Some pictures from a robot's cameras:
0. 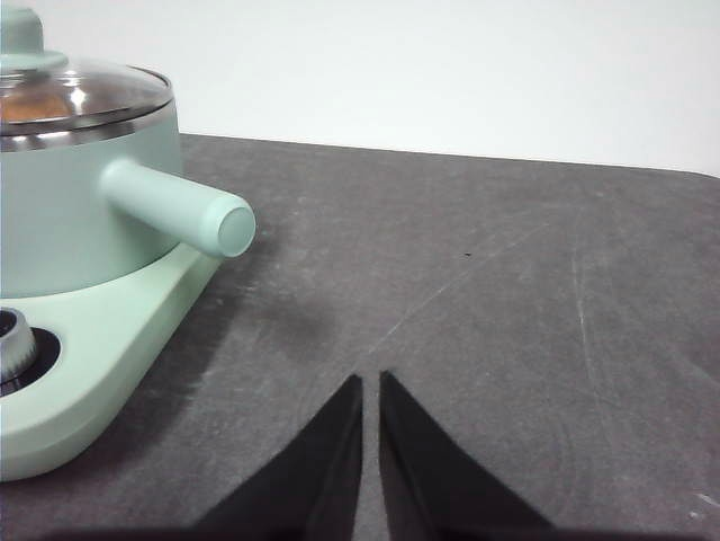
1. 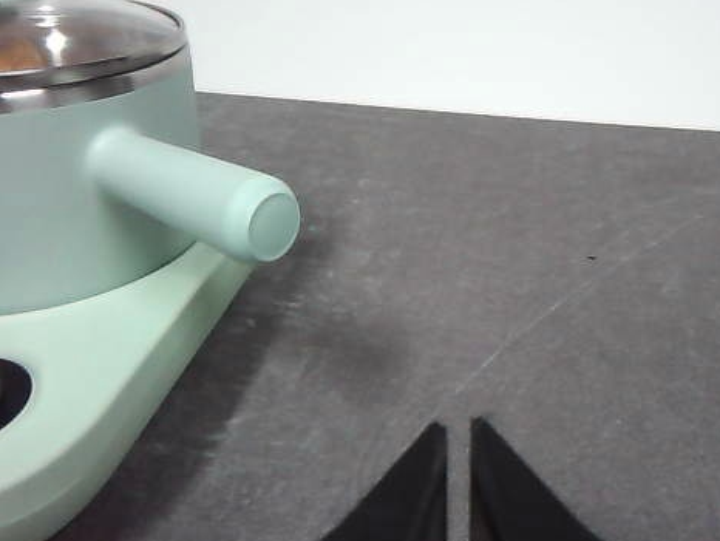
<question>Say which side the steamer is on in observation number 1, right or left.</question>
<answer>left</answer>
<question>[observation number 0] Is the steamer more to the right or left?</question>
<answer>left</answer>
